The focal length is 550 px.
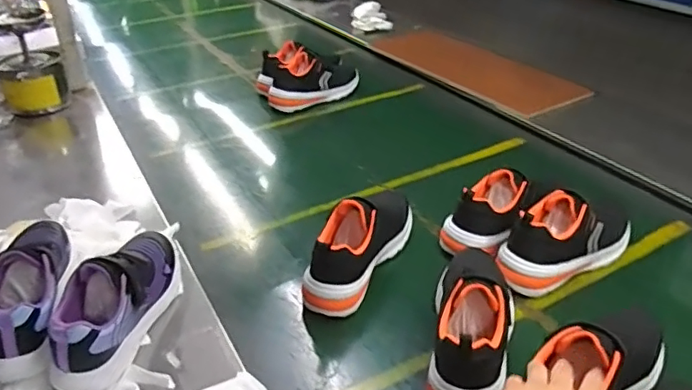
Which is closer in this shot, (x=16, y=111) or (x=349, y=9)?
(x=16, y=111)

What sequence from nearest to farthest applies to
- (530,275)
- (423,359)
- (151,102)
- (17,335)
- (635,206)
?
(17,335)
(423,359)
(530,275)
(635,206)
(151,102)

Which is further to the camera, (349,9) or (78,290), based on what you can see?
(349,9)

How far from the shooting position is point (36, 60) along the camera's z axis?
3.968ft

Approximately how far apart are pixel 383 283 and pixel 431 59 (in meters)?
0.88

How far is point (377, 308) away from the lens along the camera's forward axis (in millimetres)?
799

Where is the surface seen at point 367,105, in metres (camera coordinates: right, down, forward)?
(0.050, -0.219, 1.328)

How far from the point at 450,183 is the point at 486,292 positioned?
0.42m

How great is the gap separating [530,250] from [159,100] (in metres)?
1.03

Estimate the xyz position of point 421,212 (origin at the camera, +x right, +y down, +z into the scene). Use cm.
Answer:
(12.7, 2.9, 93.5)

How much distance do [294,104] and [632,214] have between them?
29.00 inches

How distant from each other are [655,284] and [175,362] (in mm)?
753

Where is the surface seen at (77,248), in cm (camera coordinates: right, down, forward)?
(-36.8, 7.3, 73.8)

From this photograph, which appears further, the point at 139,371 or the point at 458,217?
the point at 458,217

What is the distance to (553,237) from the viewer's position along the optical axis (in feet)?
2.46

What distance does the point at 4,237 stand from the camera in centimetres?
81.8

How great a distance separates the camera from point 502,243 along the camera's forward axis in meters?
0.80

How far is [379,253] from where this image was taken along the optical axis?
79.4 cm

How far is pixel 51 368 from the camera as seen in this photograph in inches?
23.91

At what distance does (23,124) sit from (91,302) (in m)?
0.77

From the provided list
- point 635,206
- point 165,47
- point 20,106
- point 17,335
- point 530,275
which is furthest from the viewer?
point 165,47

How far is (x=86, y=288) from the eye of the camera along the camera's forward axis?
2.079 ft

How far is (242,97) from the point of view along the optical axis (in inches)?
54.37
